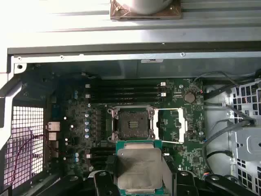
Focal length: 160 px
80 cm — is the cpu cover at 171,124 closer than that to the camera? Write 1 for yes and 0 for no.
1
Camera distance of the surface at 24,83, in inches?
Around 8 in.
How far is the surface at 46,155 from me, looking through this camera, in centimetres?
Around 30 cm.
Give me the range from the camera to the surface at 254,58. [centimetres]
Around 22 cm.
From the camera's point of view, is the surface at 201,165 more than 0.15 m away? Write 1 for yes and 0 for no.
1
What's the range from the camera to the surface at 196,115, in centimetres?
Around 32 cm.
